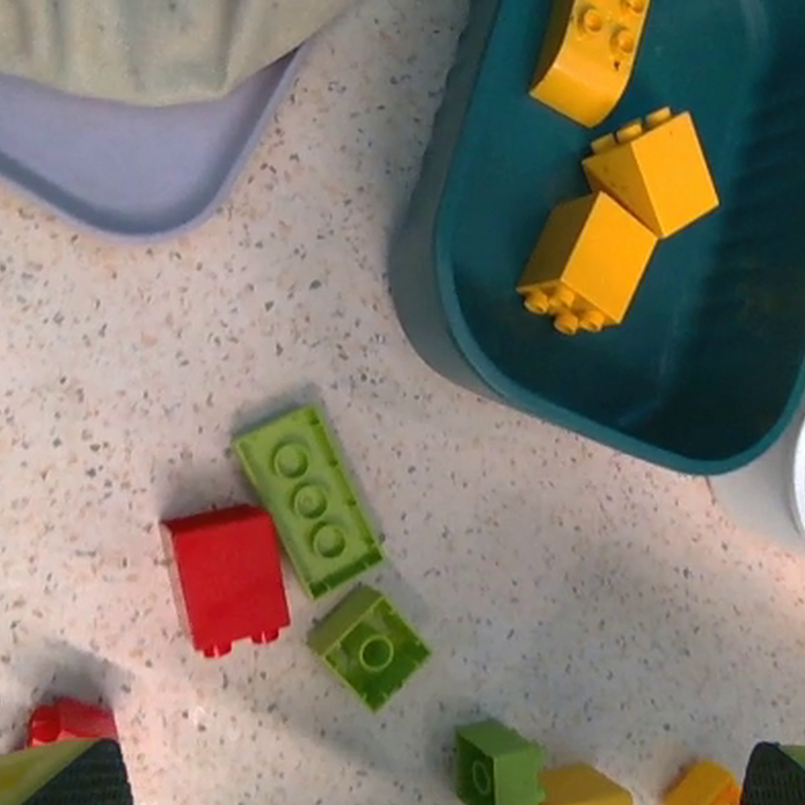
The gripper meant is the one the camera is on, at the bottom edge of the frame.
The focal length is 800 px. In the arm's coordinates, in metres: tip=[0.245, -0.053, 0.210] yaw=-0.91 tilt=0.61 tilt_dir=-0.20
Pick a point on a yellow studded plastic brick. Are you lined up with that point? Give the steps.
Yellow studded plastic brick: at (580, 277)
Spot straight below the gripper: (177, 558)
Offset right in the image ≈ 0.144 m
Offset up in the image ≈ 0.094 m
Image right, in the arm's axes = (cos(yaw), sin(yaw)) = (cos(-0.91), sin(-0.91)) = (0.614, -0.790)
Image up, in the arm's axes = (-sin(yaw), cos(yaw)) = (0.790, 0.614)
Move = offset right × image right + offset up × image up = 0.144 × (0.614, -0.790) + 0.094 × (0.790, 0.614) = (0.163, -0.056) m
Goal = tip + move = (0.245, -0.053) + (0.163, -0.056) = (0.408, -0.109) m
Length of the move = √(0.163² + (-0.056)²) = 0.172 m
Lined up (within 0.02 m)? 0.172 ≥ 0.02, so no
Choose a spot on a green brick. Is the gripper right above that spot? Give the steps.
Green brick: at (293, 470)
Spot straight below the gripper: (177, 558)
Offset right in the image ≈ 0.043 m
Offset up in the image ≈ 0.025 m
Image right, in the arm's axes = (cos(yaw), sin(yaw)) = (cos(-0.91), sin(-0.91)) = (0.614, -0.790)
Image up, in the arm's axes = (-sin(yaw), cos(yaw)) = (0.790, 0.614)
Move = offset right × image right + offset up × image up = 0.043 × (0.614, -0.790) + 0.025 × (0.790, 0.614) = (0.046, -0.019) m
Goal = tip + move = (0.245, -0.053) + (0.046, -0.019) = (0.291, -0.072) m
Length of the move = √(0.046² + (-0.019)²) = 0.050 m
Lined up (within 0.02 m)? 0.050 ≥ 0.02, so no
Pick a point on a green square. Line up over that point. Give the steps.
Green square: at (498, 767)
Spot straight below the gripper: (177, 558)
Offset right in the image ≈ 0.114 m
Offset up in the image ≈ -0.089 m
Image right, in the arm's axes = (cos(yaw), sin(yaw)) = (cos(-0.91), sin(-0.91)) = (0.614, -0.790)
Image up, in the arm's axes = (-sin(yaw), cos(yaw)) = (0.790, 0.614)
Move = offset right × image right + offset up × image up = 0.114 × (0.614, -0.790) + (-0.089) × (0.790, 0.614) = (0.000, -0.145) m
Goal = tip + move = (0.245, -0.053) + (0.000, -0.145) = (0.245, -0.198) m
Length of the move = √(0.000² + (-0.145)²) = 0.145 m
Lined up before moving (within 0.02 m)? 0.145 ≥ 0.02, so no
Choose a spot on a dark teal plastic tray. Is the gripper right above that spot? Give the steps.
Dark teal plastic tray: at (691, 388)
Spot straight below the gripper: (177, 558)
Offset right in the image ≈ 0.215 m
Offset up in the image ≈ 0.055 m
Image right, in the arm's axes = (cos(yaw), sin(yaw)) = (cos(-0.91), sin(-0.91)) = (0.614, -0.790)
Image up, in the arm's axes = (-sin(yaw), cos(yaw)) = (0.790, 0.614)
Move = offset right × image right + offset up × image up = 0.215 × (0.614, -0.790) + 0.055 × (0.790, 0.614) = (0.175, -0.136) m
Goal = tip + move = (0.245, -0.053) + (0.175, -0.136) = (0.420, -0.189) m
Length of the move = √(0.175² + (-0.136)²) = 0.222 m
Lined up (within 0.02 m)? 0.222 ≥ 0.02, so no
